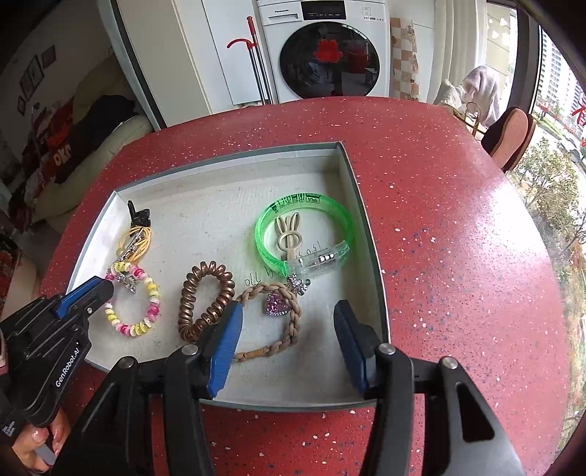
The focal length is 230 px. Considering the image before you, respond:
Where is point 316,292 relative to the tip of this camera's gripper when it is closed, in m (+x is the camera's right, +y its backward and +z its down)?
(0.020, -0.023, -0.008)

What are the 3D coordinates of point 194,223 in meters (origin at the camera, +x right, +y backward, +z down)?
(-0.090, -0.208, -0.026)

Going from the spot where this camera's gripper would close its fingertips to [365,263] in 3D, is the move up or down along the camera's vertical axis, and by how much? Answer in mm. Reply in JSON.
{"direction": "up", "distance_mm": 28}

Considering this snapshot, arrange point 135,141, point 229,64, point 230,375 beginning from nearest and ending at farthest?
point 230,375 < point 135,141 < point 229,64

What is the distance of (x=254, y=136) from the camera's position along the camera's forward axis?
293 millimetres

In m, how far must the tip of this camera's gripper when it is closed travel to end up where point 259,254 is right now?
0.062

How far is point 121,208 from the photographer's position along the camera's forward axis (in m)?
0.243

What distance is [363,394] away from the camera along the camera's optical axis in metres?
0.063

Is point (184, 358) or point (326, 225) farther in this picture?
point (326, 225)

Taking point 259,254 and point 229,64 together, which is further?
point 229,64

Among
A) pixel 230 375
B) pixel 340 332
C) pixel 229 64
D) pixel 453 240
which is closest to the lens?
pixel 340 332

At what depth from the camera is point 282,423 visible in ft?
0.364

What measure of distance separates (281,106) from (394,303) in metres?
0.374

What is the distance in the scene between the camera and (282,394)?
12.0 centimetres

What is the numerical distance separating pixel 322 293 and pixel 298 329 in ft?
0.103

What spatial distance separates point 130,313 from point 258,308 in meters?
0.125

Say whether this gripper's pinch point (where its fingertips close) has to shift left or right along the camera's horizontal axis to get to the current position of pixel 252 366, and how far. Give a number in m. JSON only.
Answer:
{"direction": "left", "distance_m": 0.023}

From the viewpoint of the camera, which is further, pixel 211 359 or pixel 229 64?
pixel 229 64

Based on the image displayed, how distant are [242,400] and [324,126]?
0.329 m

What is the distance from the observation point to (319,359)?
128 millimetres

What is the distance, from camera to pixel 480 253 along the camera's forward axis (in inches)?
5.74

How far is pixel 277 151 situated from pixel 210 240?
106 mm

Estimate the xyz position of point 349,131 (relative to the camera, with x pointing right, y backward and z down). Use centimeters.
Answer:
(8.5, -26.7, -16.2)

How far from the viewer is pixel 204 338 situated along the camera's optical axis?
0.085m

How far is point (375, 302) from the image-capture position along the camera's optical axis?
11.9 centimetres

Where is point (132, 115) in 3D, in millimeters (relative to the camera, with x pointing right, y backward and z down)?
(-902, -910, -790)

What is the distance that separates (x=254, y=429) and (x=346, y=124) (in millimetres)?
357
